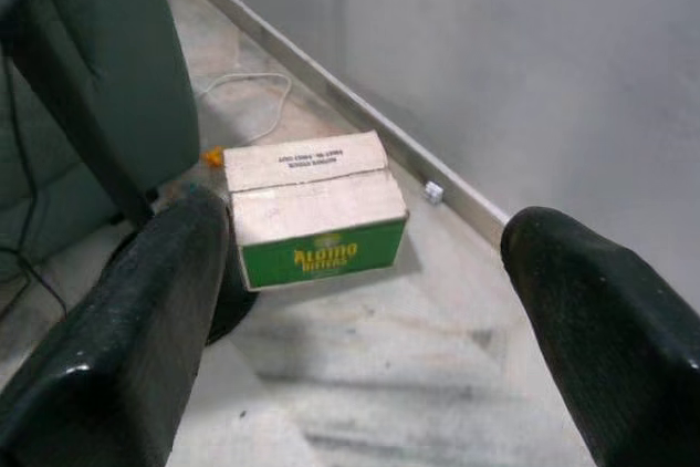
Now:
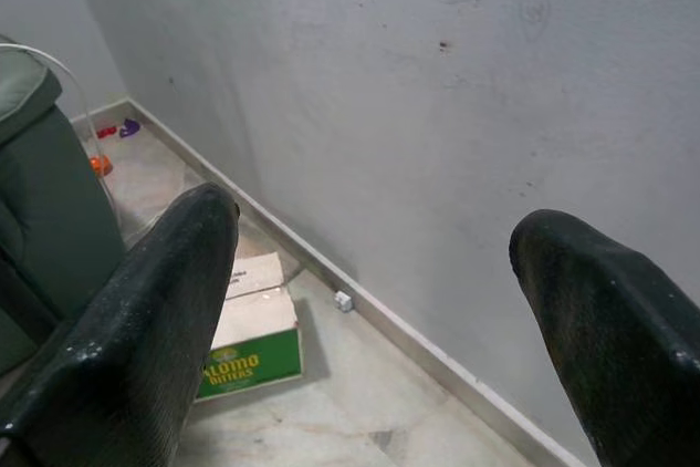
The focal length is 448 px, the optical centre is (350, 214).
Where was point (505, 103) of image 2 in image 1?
out of view
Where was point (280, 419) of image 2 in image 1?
[372, 311]
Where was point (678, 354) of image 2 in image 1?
on the gripper
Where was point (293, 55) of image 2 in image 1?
out of view
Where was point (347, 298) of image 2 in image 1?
[440, 190]
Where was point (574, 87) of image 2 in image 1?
out of view
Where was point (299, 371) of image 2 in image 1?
[391, 263]
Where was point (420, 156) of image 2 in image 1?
[639, 18]
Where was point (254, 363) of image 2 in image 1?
[352, 252]
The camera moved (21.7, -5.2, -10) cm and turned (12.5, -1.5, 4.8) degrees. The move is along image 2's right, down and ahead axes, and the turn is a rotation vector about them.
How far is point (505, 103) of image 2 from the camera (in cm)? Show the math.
In image 1: out of view, so can't triangulate
Depth by eye ≈ 47.2 cm
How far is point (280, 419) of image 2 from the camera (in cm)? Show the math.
In image 1: (372, 311)
Lens distortion: small
Corrected for the turn = (372, 311) rotated by (-12.5, 1.5, -4.8) degrees = (399, 417)
Parallax in x = 399 - 280 = 119 px
Pixels from centre = 399 - 350 = 49 px
Depth = (focal length · move right - pixels from centre · move ahead) / parallax = (448 · 21.7 - 49 · (-10)) / 119 = (9721.6 - (-490)) / 119 = 10211.6 / 119 = 85.8 cm
